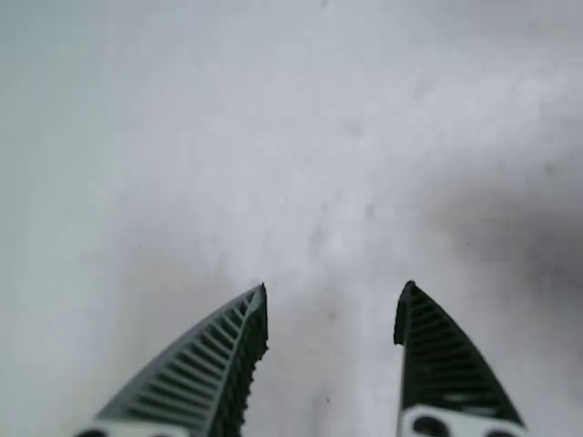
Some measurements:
1. the depth at pixel column 74, row 300 in inches? A rough figure will do.
approx. 9 inches
2. Need to know if pixel column 158, row 151 is further from the camera than pixel column 43, row 93.
no
3. Which would the camera see as farther away: pixel column 19, row 331 or pixel column 491, row 109?
pixel column 19, row 331
4. Work out how far pixel column 19, row 331 is from pixel column 158, row 151. I need it in inches. A rough figure will do.
approx. 5 inches
5. So how far is pixel column 27, row 20 from pixel column 43, row 93 in inches? A rough figure will do.
approx. 3 inches
